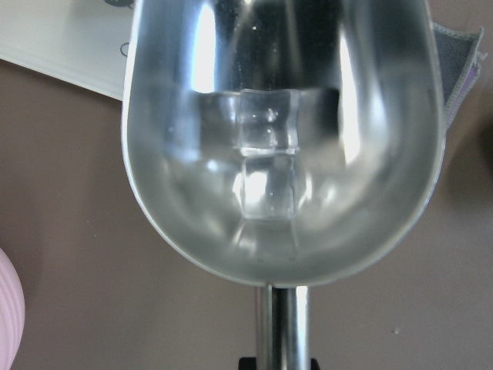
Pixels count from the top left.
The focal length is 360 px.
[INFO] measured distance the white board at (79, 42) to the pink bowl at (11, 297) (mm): 216
